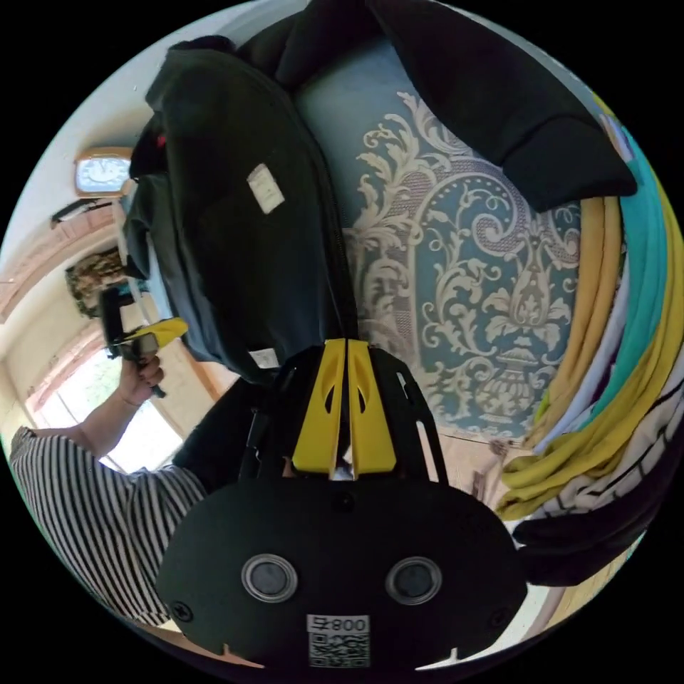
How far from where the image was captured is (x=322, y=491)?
0.05 meters

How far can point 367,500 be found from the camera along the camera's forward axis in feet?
0.15

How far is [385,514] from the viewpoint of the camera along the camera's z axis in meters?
0.04

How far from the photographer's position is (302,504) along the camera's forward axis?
4.3 cm
